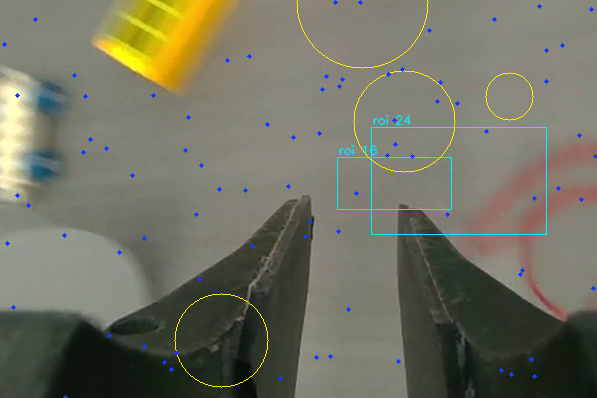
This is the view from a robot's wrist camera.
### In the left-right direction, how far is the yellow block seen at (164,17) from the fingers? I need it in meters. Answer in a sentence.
Relative to the jaws, the side-to-side position of the yellow block seen at (164,17) is 0.162 m left.

